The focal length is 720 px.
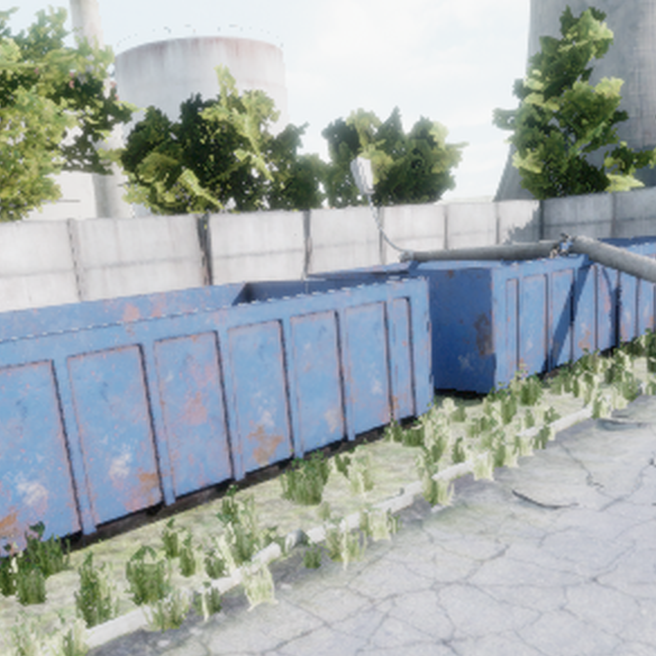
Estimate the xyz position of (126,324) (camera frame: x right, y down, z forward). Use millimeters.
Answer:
(-2101, 5, 7556)

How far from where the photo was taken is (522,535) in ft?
22.6

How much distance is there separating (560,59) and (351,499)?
23268 millimetres

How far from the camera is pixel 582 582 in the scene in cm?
586

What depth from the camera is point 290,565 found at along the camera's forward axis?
6.62m

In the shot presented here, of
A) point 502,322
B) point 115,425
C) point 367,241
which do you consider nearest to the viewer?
point 115,425

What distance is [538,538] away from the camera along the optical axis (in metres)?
6.82

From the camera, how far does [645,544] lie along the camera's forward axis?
6501 millimetres

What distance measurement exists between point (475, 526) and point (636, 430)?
13.7ft

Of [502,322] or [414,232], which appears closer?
[502,322]

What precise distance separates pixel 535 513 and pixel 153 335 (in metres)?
4.50

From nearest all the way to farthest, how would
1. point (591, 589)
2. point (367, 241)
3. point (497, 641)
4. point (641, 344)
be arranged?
point (497, 641)
point (591, 589)
point (641, 344)
point (367, 241)

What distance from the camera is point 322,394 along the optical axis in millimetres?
9643

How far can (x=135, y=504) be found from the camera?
25.2 feet

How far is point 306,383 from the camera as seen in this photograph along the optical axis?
9435 millimetres

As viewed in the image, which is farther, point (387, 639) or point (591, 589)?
point (591, 589)

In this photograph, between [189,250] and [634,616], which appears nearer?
[634,616]

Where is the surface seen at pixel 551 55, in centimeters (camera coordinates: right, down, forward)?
(801, -955, 2746)

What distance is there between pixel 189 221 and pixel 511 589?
12.4 meters

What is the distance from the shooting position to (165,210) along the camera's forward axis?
58.9 feet

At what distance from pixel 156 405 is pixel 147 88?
50.9 meters

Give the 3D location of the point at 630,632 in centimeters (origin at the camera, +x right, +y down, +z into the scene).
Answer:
(223, 226, 507)

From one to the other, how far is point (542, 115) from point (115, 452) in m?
26.1
